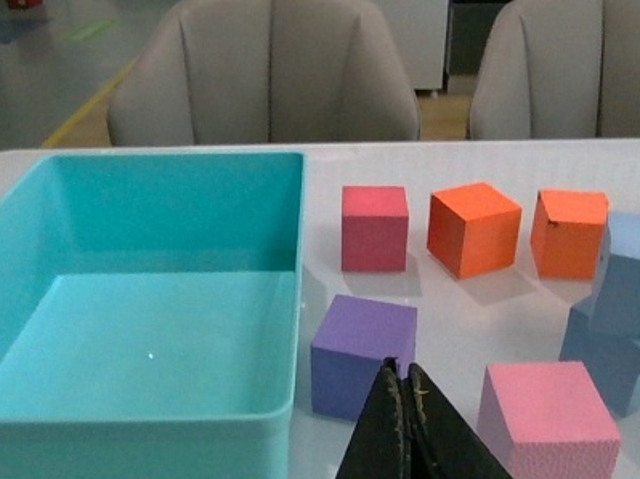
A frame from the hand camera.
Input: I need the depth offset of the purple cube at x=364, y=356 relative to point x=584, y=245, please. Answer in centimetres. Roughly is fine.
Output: -16 cm
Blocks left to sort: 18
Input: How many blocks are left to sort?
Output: There are 18 blocks left to sort.
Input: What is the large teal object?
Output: An open, empty bin
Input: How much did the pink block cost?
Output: Can't tell from the photo
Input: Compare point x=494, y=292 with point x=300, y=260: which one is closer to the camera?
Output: point x=300, y=260
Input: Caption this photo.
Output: A dark gripper reaches over a white table with colorful blocks and a teal bin.
